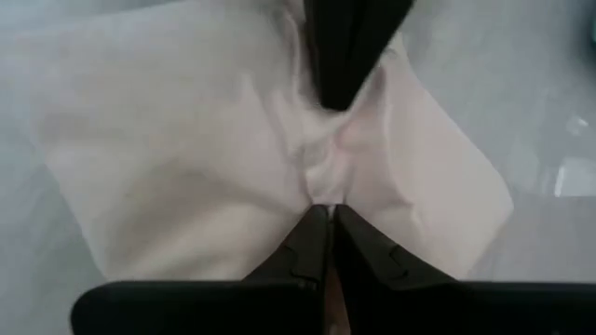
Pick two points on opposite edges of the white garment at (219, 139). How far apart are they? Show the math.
True size ≈ 17.8 cm
Endpoints: (34, 140), (467, 139)
Size in the image = √((467 - 34)² + (140 - 139)²) = 433 px
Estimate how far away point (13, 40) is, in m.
0.10
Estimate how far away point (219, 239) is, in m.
0.11
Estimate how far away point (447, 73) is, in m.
0.15
